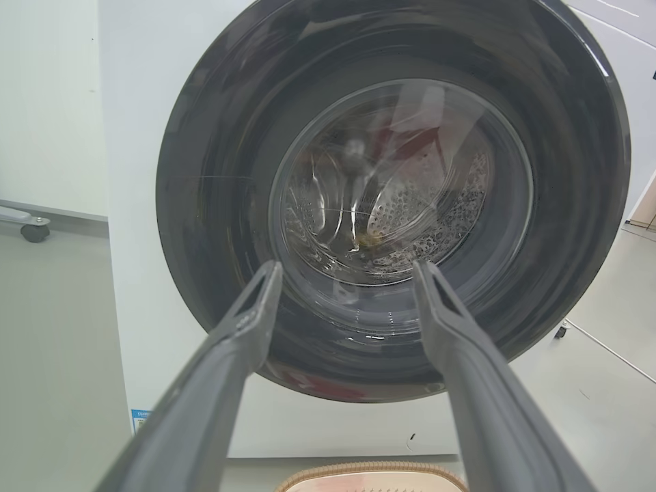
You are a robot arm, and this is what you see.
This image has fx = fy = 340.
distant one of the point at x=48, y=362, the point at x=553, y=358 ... the point at x=553, y=358
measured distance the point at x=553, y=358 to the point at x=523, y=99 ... 109 cm
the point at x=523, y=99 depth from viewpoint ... 30 cm
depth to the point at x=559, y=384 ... 96 cm
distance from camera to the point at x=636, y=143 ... 33 cm
